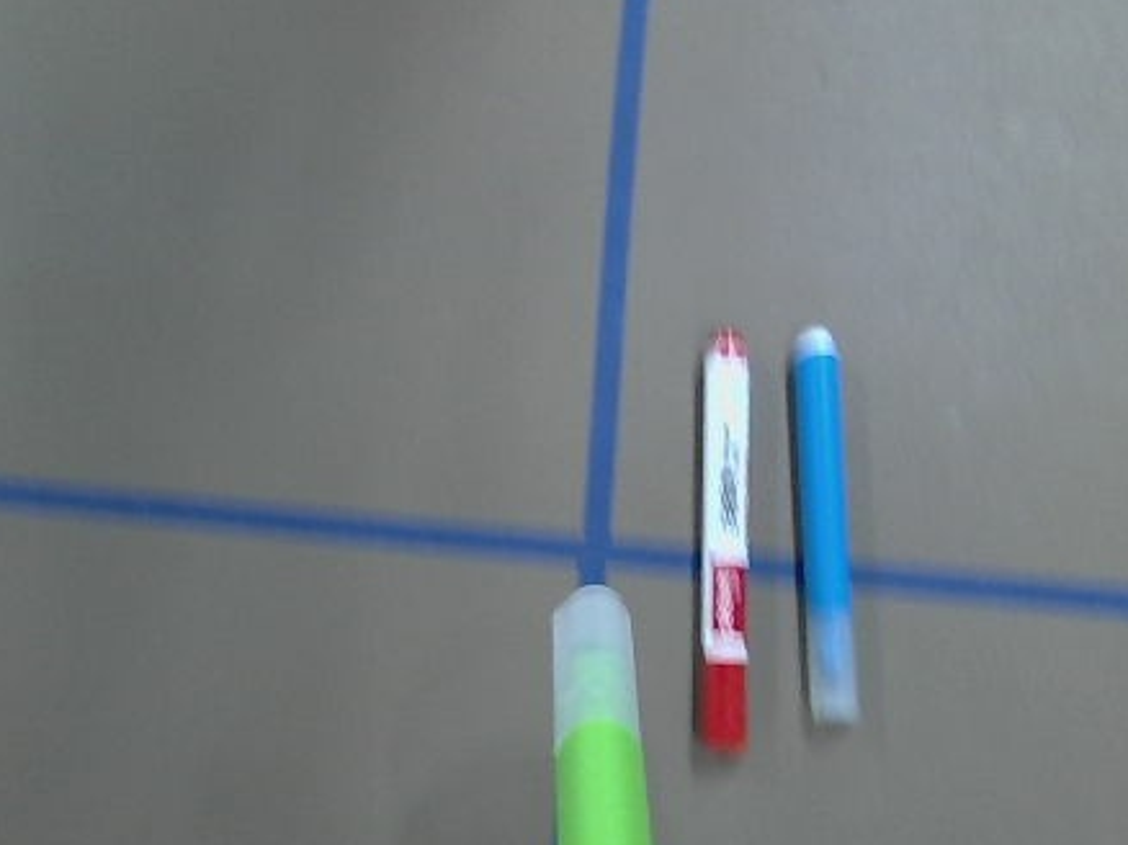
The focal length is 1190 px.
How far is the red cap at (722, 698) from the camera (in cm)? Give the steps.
Physical size ≈ 3.0 cm
Opposite edges: (722, 663), (722, 750)
Size in pixels = 750 − 663 = 87 px
Distance from the camera = focal length × physical size / size in pixels = 1190 × 3.0 / 87 = 41.0 cm
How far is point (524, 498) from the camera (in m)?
0.433
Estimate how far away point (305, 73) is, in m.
0.462
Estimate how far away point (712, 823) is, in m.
0.413
